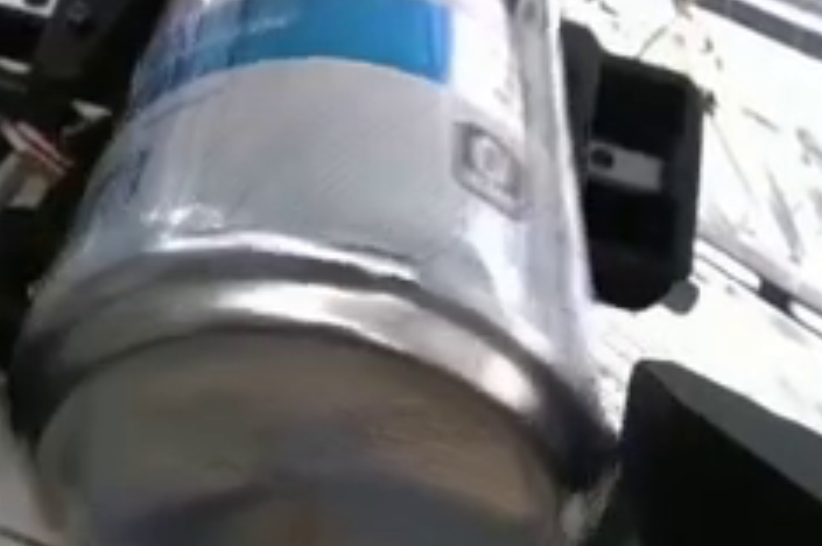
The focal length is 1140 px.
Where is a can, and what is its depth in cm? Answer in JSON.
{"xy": [309, 418], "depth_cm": 9.3}
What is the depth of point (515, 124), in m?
0.111
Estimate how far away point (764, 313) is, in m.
3.711
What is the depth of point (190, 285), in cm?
9.0
